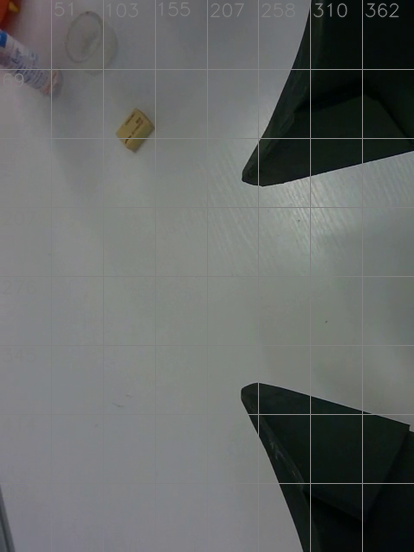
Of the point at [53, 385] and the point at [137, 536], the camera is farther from the point at [53, 385].
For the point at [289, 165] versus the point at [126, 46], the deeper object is the point at [126, 46].
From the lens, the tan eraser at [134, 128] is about 31.1 centimeters away.
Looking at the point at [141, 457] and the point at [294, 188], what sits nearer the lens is the point at [294, 188].
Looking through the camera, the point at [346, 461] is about 9.0 centimeters away.
